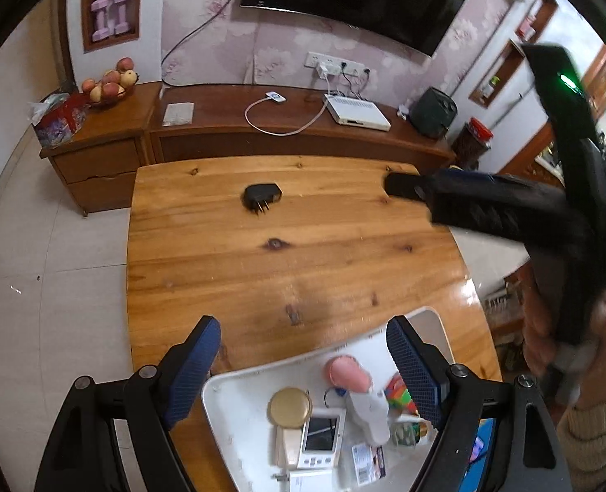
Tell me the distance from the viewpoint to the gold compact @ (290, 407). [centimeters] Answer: Roughly 25.0 cm
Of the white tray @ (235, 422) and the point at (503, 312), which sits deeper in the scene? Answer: The point at (503, 312)
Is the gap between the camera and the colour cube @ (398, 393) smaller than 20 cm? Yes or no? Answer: No
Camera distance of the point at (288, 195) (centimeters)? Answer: Roughly 43.3 cm
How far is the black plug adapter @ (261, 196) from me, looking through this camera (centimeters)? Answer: Roughly 38.7 cm
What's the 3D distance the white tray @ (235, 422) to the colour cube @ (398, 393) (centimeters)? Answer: Roughly 21.3 cm
